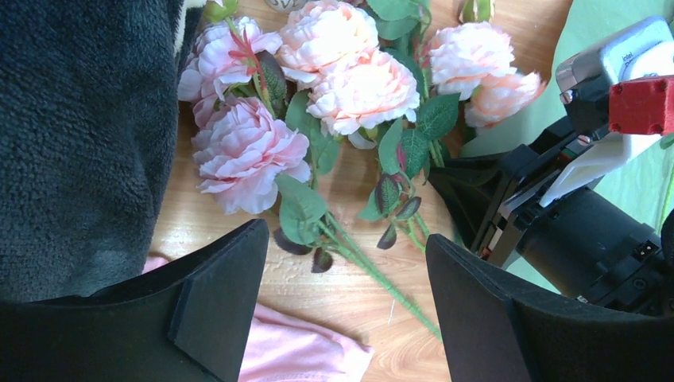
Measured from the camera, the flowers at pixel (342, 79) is 21.4 centimeters away.
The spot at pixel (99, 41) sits 8.7 centimeters from the camera.
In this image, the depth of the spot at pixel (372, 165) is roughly 28.6 centimeters.
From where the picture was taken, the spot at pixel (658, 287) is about 15.6 centimeters away.
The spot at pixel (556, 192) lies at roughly 17.0 centimeters from the camera.
